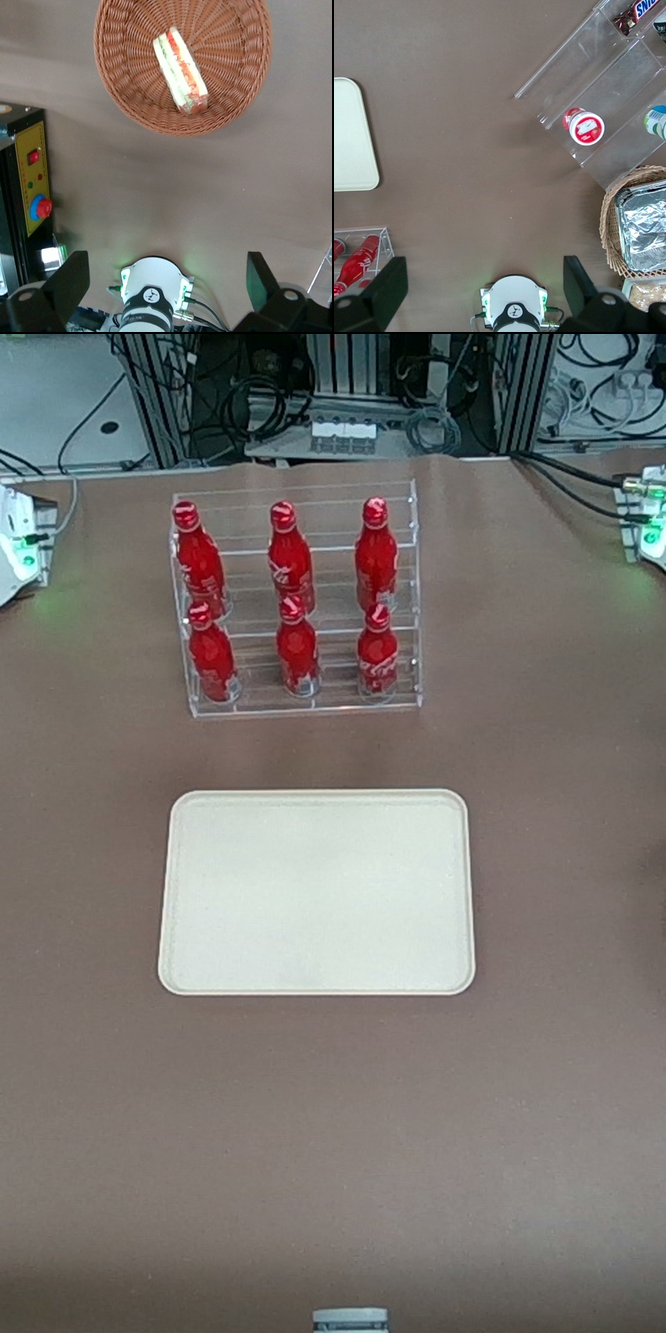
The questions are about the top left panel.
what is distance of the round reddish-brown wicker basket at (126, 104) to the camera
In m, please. About 0.497 metres
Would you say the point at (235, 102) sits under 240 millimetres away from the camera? No
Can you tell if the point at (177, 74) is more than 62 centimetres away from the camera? No
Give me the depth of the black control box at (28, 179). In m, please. About 0.554 metres
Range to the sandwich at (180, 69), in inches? About 16.7 inches
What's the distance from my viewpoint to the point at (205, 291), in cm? About 75.6 centimetres
